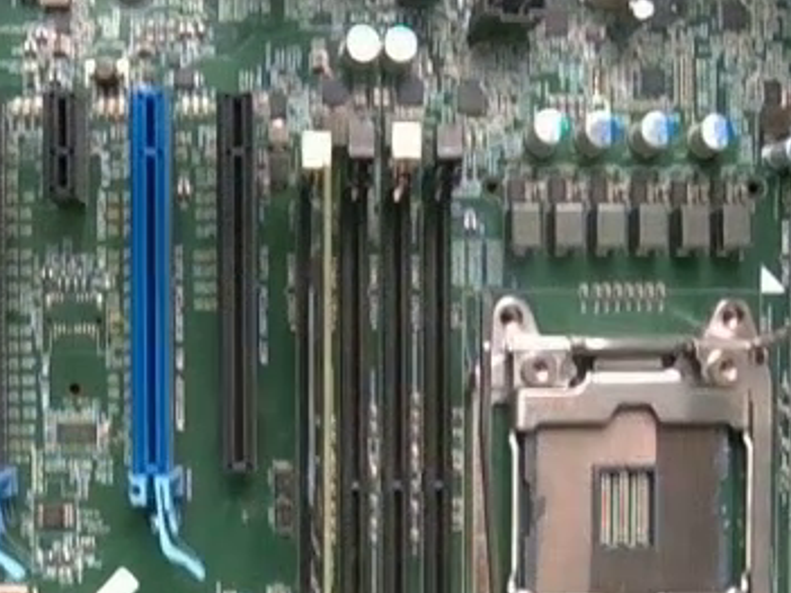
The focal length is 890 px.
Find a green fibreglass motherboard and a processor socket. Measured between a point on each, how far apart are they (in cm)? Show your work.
Green fibreglass motherboard: pixel (86, 370), depth ≈ 21.9 cm
Processor socket: pixel (627, 506), depth ≈ 22.0 cm
Gap across the image ≈ 13.8 cm
Depth gap = 22.0 - 21.9 = 0.1 cm
Straight-line distance = sqrt(gap across the image^2 + depth gap^2) = sqrt(13.8^2 + 0.1^2) = 13.8 cm
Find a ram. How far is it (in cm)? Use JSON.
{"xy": [323, 393], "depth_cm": 21.8}
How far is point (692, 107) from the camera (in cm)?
22.3
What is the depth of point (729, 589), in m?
0.221
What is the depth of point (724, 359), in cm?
21.6
